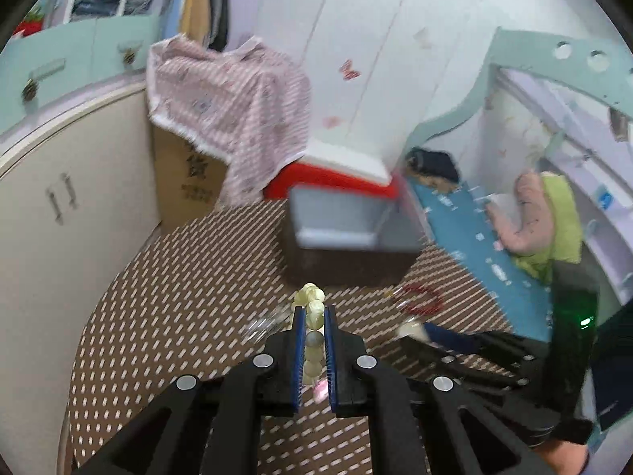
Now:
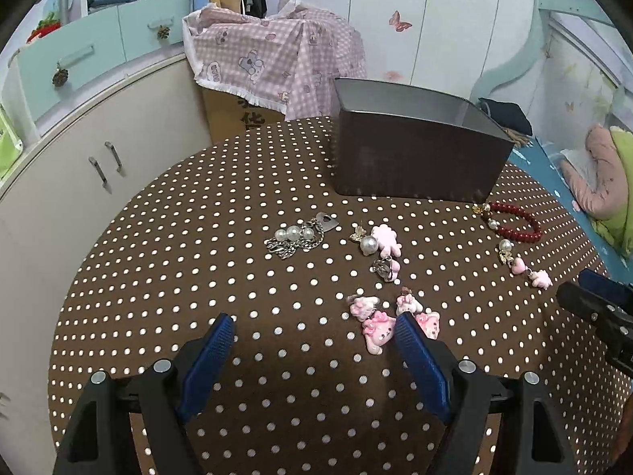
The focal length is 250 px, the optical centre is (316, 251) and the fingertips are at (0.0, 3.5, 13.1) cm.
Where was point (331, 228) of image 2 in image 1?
[286, 317]
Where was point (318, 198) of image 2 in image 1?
[275, 289]
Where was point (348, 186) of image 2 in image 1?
[294, 275]
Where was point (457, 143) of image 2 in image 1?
[375, 258]
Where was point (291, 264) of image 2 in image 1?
[260, 347]
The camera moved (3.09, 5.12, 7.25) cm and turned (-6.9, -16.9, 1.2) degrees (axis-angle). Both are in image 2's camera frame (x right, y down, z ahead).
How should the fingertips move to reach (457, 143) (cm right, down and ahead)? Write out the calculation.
Match in image 1: (375, 258)
Lens distortion: too large to triangulate
Depth ≈ 14.4 cm
Right of the camera ≈ 10.0 cm
Down from the camera ≈ -7.6 cm
From the fingertips = (right, down, depth) - fingertips = (10.0, -7.6, 14.4) - (0.0, 3.5, 13.1) = (10.0, -11.1, 1.3) cm
Between the fingers? no
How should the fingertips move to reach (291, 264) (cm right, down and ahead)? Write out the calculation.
Match in image 1: (260, 347)
Lens distortion: too large to triangulate
Depth ≈ 14.9 cm
Right of the camera = (x - centre x) · depth / focal length = (291 - 316) · 14.9 / 250 = -1.5 cm
Down from the camera = (y - centre y) · depth / focal length = (264 - 251) · 14.9 / 250 = 0.8 cm
From the fingertips = (right, down, depth) - fingertips = (-1.5, 0.8, 14.9) - (0.0, 3.5, 13.1) = (-1.5, -2.7, 1.8) cm
Between the fingers? no
